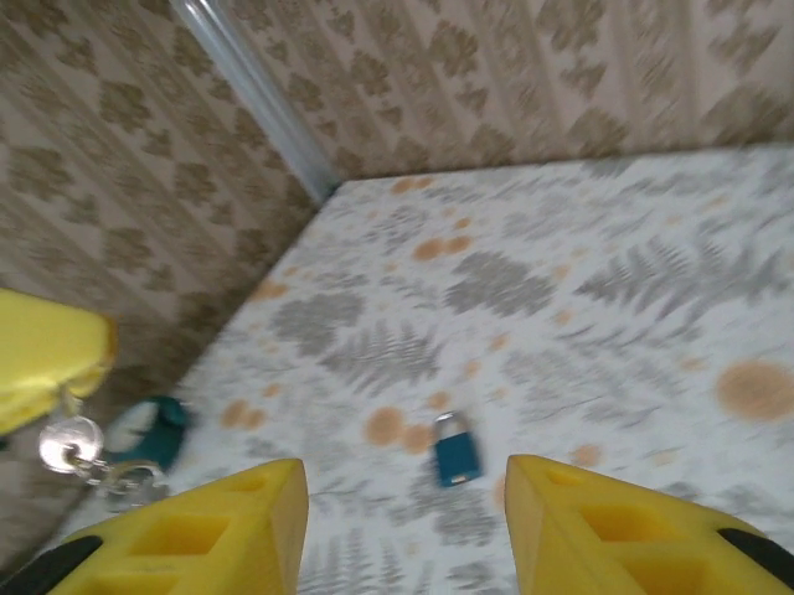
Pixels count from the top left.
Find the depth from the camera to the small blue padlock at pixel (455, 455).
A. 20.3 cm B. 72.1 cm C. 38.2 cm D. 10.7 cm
C. 38.2 cm
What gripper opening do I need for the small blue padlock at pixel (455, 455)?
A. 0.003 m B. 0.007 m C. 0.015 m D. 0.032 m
D. 0.032 m
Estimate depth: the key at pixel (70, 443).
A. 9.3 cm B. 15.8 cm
B. 15.8 cm
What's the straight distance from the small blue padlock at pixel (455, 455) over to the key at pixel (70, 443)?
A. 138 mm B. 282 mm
B. 282 mm
